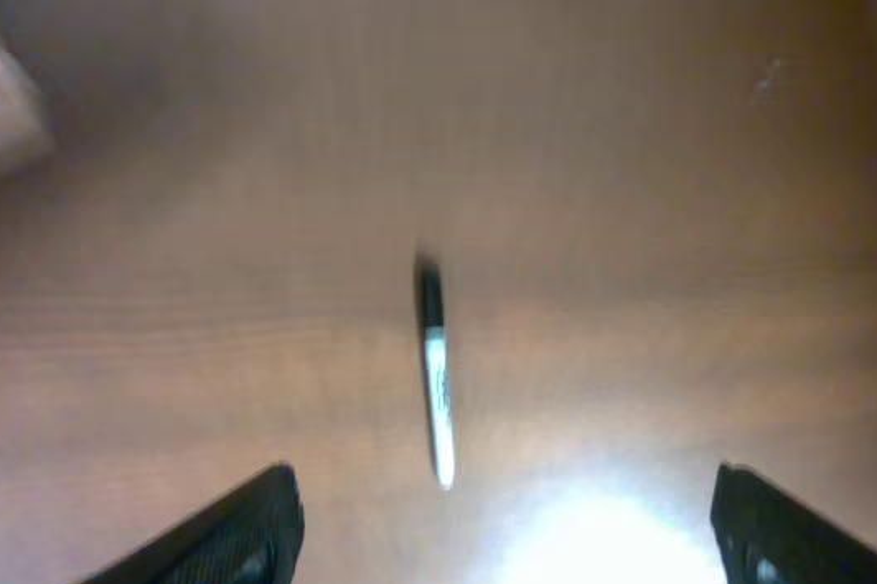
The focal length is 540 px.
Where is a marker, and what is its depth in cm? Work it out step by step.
Pixel: (434, 330)
Edges: (427, 262), (446, 489)
Size in the image = √((446 − 427)² + (489 − 262)²) = 228 px
Real size ≈ 14.1 cm
Distance = focal length × real size ÷ size in the image = 540 × 14.1 ÷ 228 = 33.4 cm
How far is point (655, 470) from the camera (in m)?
0.359
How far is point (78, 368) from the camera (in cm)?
29.1
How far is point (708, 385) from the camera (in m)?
0.376
